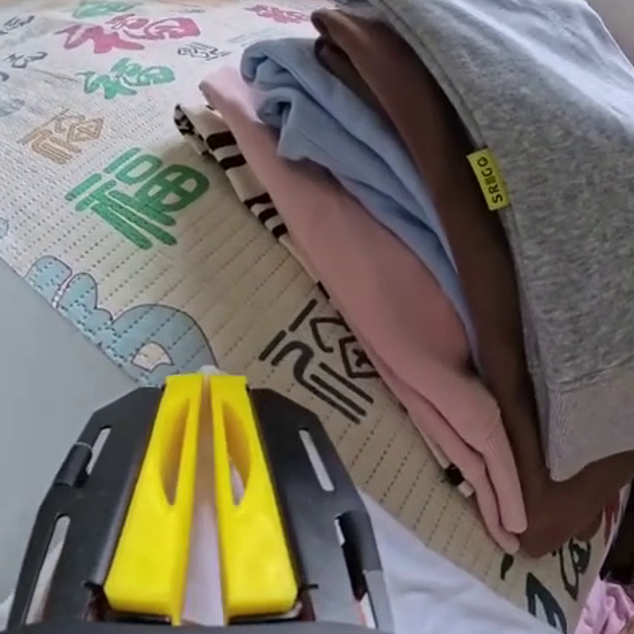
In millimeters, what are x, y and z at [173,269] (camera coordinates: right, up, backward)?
(-93, 33, -236)

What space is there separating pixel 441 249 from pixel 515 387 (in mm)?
89

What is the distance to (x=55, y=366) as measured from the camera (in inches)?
6.71

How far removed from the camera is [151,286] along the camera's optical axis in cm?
22.4

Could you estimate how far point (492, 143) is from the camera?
0.544 ft

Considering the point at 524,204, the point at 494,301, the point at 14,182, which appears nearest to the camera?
the point at 524,204

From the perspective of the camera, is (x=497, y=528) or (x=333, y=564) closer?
(x=333, y=564)

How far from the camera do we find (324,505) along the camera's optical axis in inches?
2.99

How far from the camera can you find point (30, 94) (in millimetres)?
314

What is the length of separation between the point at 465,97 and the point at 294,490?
0.187 meters

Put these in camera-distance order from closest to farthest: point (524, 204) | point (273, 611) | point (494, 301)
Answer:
point (273, 611) → point (524, 204) → point (494, 301)

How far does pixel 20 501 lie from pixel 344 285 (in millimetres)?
217

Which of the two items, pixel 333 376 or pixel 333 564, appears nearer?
pixel 333 564

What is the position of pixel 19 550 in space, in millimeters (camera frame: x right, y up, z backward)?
(-135, -110, -116)

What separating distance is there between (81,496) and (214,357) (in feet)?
0.494

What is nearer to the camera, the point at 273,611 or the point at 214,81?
the point at 273,611

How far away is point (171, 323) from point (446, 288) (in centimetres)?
16.5

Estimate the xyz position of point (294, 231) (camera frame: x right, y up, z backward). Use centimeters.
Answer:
(-1.3, 5.6, -24.8)

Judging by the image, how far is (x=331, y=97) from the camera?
0.687 ft

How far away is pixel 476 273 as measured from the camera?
19.9 cm

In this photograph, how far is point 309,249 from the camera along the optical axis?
0.795 ft

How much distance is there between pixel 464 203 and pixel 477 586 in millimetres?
218

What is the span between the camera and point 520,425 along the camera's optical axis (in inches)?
8.17
